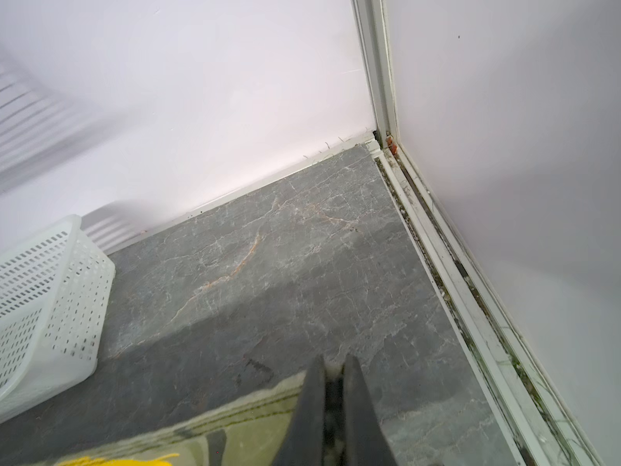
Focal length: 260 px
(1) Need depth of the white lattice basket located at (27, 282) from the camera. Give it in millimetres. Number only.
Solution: 526
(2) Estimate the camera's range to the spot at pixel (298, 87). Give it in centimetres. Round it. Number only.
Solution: 42
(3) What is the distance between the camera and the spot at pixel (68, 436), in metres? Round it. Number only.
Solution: 0.38
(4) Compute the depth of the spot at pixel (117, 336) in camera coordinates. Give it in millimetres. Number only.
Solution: 442
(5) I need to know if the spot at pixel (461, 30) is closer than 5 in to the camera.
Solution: nope
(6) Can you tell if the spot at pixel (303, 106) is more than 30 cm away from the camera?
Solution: yep
